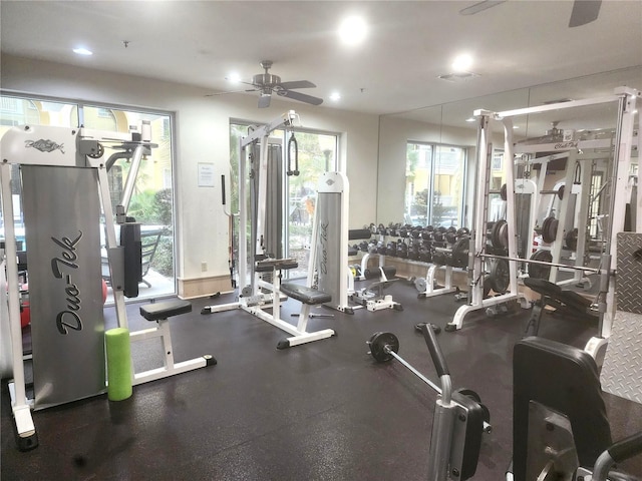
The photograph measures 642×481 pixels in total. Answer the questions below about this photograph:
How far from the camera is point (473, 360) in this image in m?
3.16

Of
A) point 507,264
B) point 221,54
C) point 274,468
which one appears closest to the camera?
point 274,468

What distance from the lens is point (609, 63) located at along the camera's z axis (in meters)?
3.80

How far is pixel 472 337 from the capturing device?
12.1 feet

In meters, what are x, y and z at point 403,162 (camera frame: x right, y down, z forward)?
(1.37, -1.29, 6.43)

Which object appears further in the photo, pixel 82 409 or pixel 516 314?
pixel 516 314

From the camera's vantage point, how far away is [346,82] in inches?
180

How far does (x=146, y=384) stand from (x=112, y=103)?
3.23m

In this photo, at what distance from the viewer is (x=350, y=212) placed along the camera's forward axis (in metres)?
6.48

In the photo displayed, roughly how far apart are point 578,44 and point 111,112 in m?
4.72

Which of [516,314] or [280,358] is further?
[516,314]

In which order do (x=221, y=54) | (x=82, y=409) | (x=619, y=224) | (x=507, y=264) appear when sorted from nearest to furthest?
(x=82, y=409)
(x=619, y=224)
(x=221, y=54)
(x=507, y=264)

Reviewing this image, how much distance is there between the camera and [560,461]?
944 mm

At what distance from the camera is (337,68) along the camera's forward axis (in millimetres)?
4027

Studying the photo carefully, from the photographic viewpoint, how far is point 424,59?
146 inches

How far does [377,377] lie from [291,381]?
2.05 feet

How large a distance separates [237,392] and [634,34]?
4.05 m

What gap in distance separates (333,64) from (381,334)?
8.74ft

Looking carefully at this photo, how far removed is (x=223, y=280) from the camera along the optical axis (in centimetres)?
524

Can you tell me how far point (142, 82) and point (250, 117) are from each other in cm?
136

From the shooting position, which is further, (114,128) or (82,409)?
(114,128)

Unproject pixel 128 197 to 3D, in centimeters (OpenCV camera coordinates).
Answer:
(-126, -28, 255)

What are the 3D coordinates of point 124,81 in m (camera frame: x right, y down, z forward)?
(-2.18, -1.76, 4.31)
